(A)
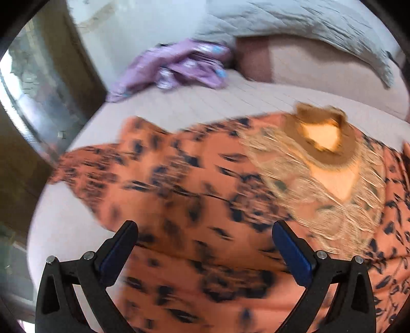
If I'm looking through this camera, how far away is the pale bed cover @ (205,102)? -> 31.6 cm, roughly.
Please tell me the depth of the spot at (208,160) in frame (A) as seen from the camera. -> The camera is 20.1 cm from the spot at (208,160) in frame (A).
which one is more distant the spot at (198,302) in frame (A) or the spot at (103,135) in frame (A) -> Farther: the spot at (103,135) in frame (A)
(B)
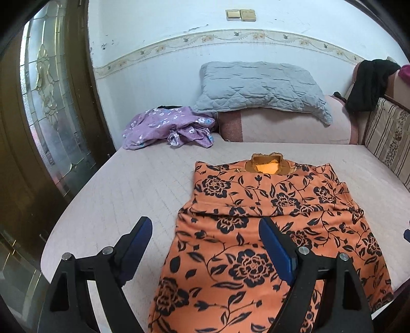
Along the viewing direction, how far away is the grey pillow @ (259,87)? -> It's roughly 53.3 cm from the lens.
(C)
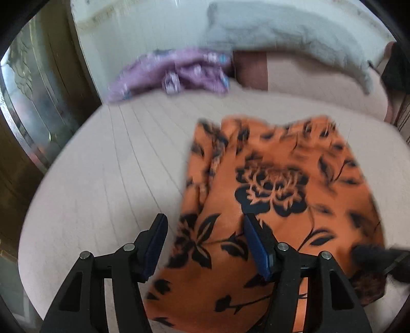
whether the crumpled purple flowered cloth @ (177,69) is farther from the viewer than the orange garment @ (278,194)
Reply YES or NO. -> YES.
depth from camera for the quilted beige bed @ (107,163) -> 25.8 cm or so.
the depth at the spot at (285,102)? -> The spot at (285,102) sits about 35.2 cm away.
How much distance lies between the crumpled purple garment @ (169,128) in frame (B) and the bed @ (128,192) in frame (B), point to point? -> Looks like 31.0 cm.
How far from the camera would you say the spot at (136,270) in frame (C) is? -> 6.3 cm, roughly.
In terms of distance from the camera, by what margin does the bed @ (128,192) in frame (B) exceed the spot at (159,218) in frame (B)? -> Roughly 9.3 cm.
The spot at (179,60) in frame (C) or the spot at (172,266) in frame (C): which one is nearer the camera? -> It's the spot at (172,266) in frame (C).
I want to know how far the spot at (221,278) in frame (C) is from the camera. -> Roughly 9.0 cm from the viewpoint.
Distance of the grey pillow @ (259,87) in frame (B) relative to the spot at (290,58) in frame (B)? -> That's roughly 46.6 cm.
